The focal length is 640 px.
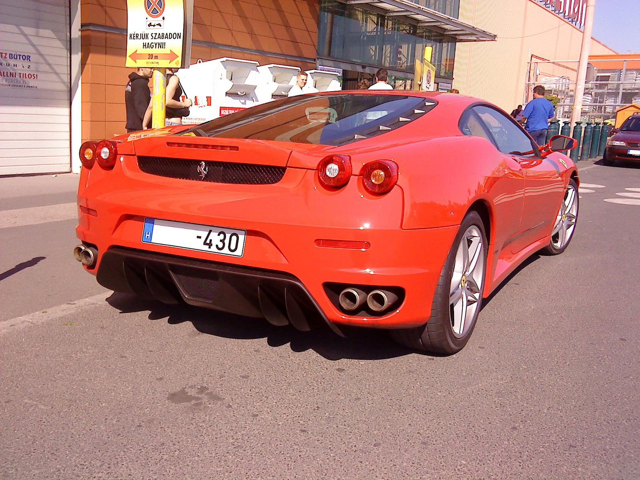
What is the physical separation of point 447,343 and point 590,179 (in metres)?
12.7

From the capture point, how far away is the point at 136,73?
9078 millimetres

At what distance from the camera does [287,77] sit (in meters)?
13.2

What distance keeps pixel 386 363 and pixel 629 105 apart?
30.8 meters

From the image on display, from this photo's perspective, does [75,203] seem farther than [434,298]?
Yes

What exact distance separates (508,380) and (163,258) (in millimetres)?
1706

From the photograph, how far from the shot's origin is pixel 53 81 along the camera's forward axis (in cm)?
1119

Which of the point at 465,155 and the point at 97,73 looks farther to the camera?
the point at 97,73

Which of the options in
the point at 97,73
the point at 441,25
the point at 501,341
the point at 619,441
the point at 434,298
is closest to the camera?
the point at 619,441

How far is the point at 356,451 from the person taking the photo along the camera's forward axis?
2.32 m

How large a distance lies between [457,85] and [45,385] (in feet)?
106

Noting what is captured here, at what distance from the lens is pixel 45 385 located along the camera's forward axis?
2738 millimetres

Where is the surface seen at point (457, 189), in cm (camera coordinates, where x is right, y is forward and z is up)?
(64, 302, 24)

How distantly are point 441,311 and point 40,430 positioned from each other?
5.73 ft

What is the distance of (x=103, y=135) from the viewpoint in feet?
38.4

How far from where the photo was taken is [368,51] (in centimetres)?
1992

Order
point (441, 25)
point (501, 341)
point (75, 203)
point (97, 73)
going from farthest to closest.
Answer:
1. point (441, 25)
2. point (97, 73)
3. point (75, 203)
4. point (501, 341)

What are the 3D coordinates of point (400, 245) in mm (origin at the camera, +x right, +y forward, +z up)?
(336, 2697, -23)

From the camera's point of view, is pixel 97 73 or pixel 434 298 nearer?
pixel 434 298

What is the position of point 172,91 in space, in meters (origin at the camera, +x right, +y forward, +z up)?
(-1.97, 8.59, 1.99)

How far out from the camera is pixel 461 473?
86.7 inches

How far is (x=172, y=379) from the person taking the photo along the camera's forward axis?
2.84 metres

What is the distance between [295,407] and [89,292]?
2121 millimetres
